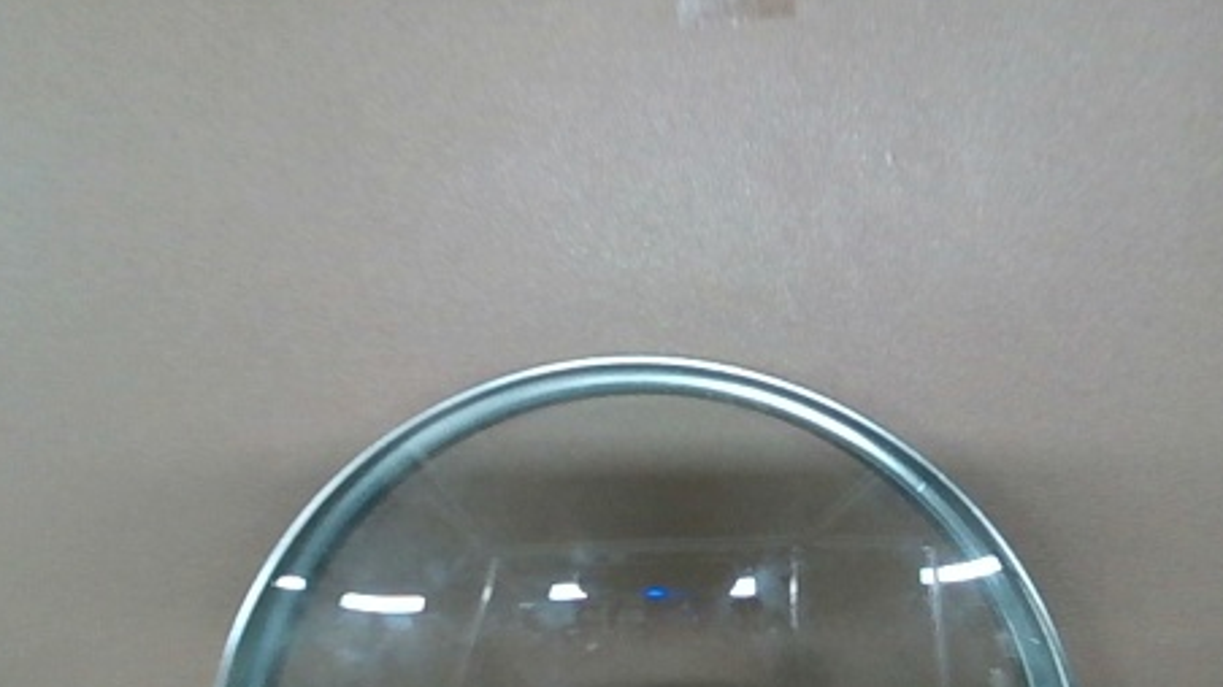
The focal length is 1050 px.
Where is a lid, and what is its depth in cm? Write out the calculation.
Location: (685, 547)
Endpoints: (225, 658), (1062, 658)
Size in pixels = 1062 − 225 = 837 px
True size ≈ 16.4 cm
Depth = focal length × true size / size in pixels = 1050 × 16.4 / 837 = 20.6 cm
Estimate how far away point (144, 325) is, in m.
0.214
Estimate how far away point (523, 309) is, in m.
0.210
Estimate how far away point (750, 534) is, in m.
0.206
